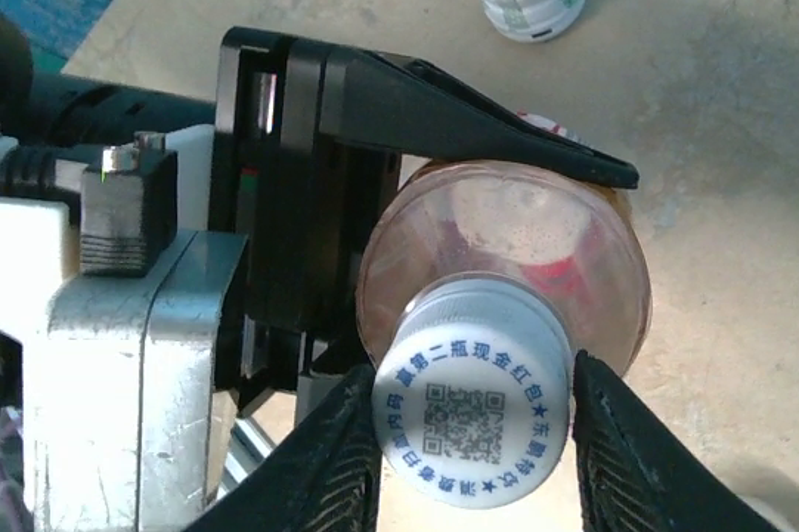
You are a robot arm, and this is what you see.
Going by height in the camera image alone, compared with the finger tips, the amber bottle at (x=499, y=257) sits higher.
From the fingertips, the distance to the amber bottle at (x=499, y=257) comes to 3 centimetres.
